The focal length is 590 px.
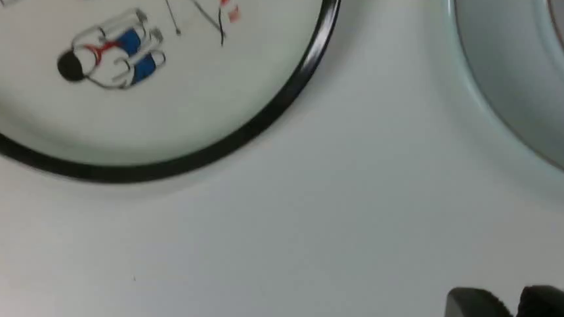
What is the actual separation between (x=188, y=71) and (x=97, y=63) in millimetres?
40

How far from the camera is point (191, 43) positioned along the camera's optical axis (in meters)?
0.264

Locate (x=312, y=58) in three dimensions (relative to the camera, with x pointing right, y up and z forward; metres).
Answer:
(0.013, 0.042, 0.249)

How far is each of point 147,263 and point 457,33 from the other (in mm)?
168

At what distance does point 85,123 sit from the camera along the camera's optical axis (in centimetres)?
25.9

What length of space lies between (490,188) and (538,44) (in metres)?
0.065

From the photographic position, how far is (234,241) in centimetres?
26.5

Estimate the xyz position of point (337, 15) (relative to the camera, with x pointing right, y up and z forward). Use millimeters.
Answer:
(23, 60, 251)

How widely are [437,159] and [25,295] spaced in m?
0.194

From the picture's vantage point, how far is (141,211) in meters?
0.265

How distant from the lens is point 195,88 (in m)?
0.262

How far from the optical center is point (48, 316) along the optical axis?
261 mm

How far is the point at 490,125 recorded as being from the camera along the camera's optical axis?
0.270 meters

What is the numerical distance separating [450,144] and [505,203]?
0.037m

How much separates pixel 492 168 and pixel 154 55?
160mm

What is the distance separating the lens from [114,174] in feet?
0.794

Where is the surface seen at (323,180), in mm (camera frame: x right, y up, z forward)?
(19, -10, 268)

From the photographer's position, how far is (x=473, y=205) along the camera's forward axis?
270mm
